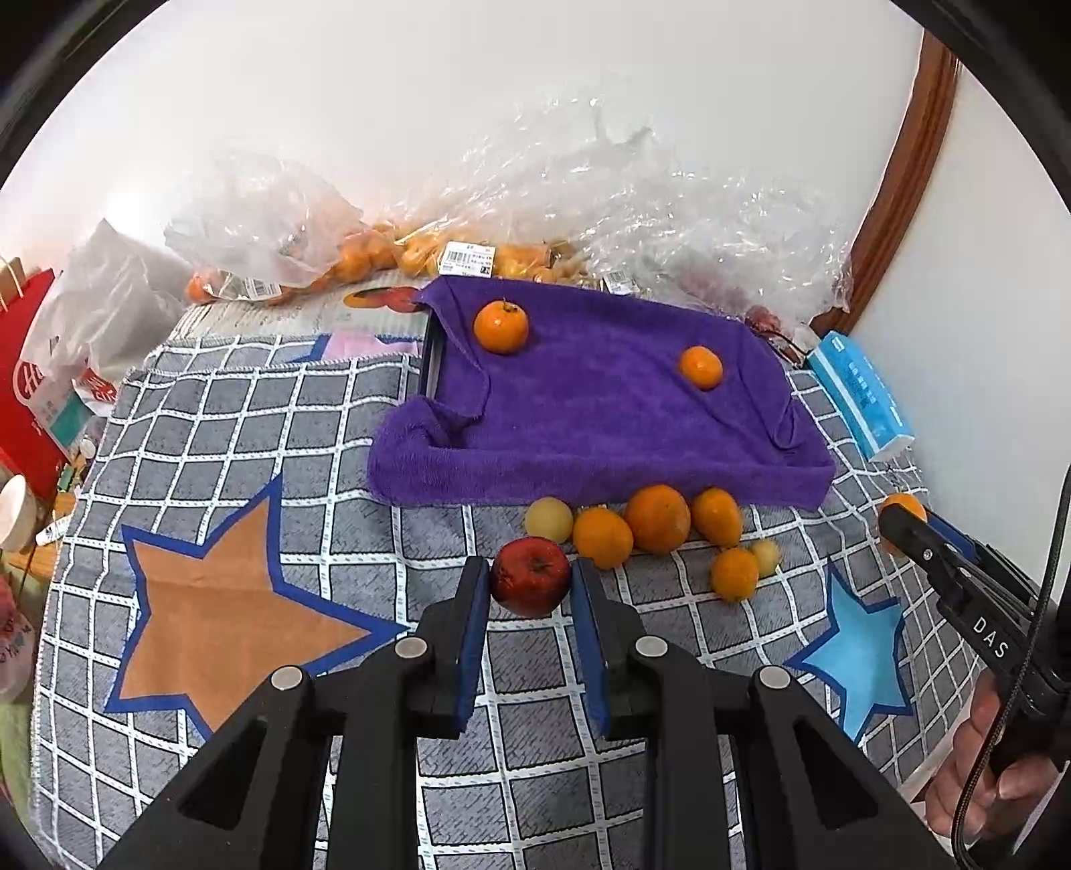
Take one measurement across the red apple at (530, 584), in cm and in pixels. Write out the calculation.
Real size ≈ 2.4 cm
Edge pixels: (530, 536), (530, 618)
Size in the image = 618 - 536 = 82 px
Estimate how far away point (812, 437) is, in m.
0.30
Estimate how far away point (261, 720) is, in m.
0.05
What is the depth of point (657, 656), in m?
0.07
